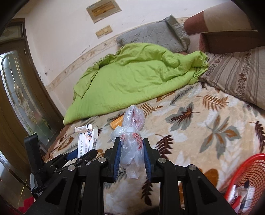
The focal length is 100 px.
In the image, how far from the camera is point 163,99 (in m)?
0.56

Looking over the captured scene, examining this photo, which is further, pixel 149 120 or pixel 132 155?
pixel 149 120

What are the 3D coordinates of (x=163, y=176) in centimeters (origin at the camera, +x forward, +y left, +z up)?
(6.1, -2.3, -4.5)

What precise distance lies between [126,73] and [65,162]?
71.0cm

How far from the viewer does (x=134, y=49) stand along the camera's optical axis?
0.71 metres

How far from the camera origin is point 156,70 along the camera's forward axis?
26.33 inches

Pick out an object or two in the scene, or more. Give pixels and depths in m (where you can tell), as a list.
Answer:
- crumpled clear plastic bag [132, 140]
- wooden door [20, 99]
- leaf-patterned bed [206, 119]: 0.298 m
- red basket [250, 173]

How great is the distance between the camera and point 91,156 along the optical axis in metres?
0.19

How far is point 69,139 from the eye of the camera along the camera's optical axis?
0.62 meters

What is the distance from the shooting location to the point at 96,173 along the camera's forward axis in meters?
0.06

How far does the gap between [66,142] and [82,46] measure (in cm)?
98.4

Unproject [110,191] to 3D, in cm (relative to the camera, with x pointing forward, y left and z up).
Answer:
(23.6, 6.0, -22.9)

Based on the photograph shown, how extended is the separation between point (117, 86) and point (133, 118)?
0.63 metres

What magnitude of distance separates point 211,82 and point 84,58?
1.18 metres

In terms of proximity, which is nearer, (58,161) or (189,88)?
(58,161)

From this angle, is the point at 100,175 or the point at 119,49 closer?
the point at 100,175

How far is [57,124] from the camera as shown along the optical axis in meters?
1.10

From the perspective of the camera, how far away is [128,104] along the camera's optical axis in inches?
25.69
